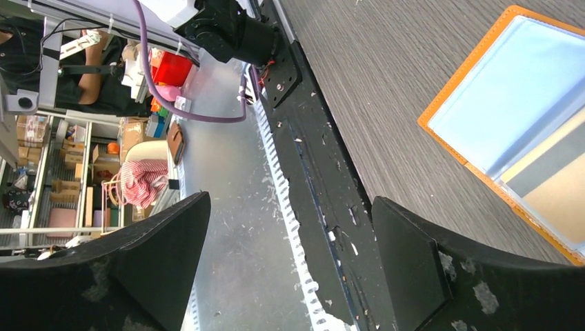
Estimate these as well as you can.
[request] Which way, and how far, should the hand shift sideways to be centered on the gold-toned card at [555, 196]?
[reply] right 0.159 m
